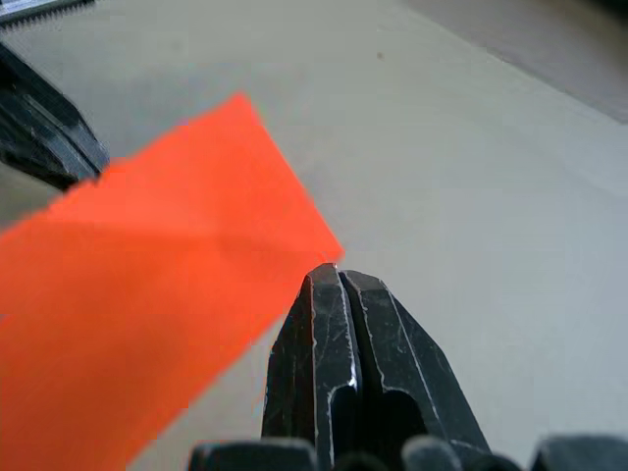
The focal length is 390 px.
**Camera-to-point at (284,253) range? Answer in cm. No need to be exact. Reply in plain English.**
The camera is 14 cm from the point at (284,253).

**How far is the point at (87,175) from where the picture was taken? Answer in cm. No need to be exact. Reply in plain English.**
It's roughly 14 cm from the lens.

**What's the range from the camera to the point at (106,169)? Answer in cm. No need to be exact. Reply in plain English.**
It's about 14 cm away.

**Distance between the point at (34,145) and the point at (87,175) please
Answer in cm. No need to be exact. Reply in plain English.**
~2 cm

**How distant is the point at (427,355) from the point at (101,167)? Answer in cm. No need to be exact. Reply in plain English.**
I'd say 13 cm.

